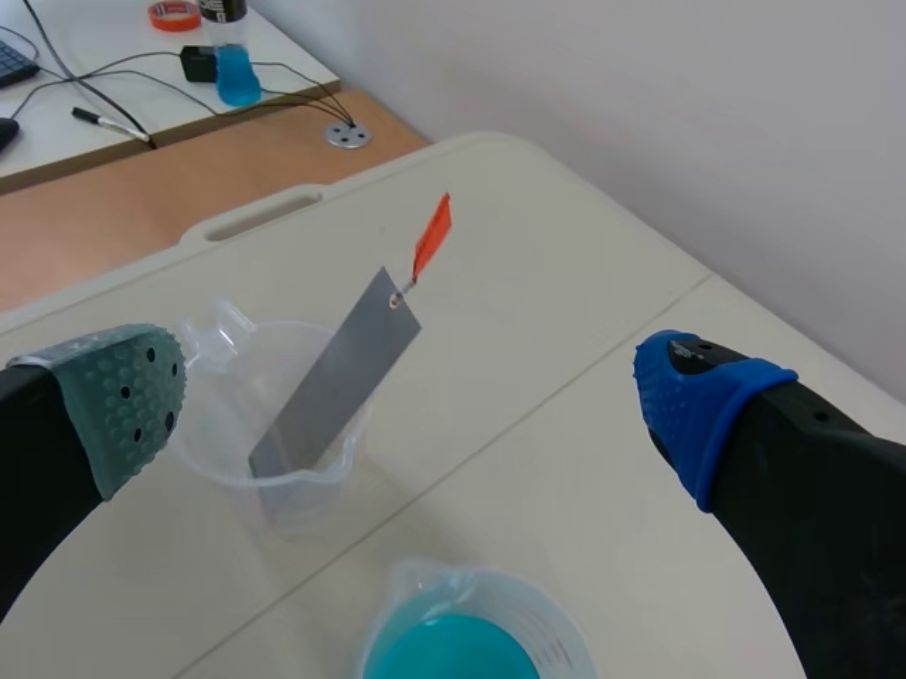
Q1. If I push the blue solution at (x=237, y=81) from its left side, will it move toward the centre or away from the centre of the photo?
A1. toward the centre

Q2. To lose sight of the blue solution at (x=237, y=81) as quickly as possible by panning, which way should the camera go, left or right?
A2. right

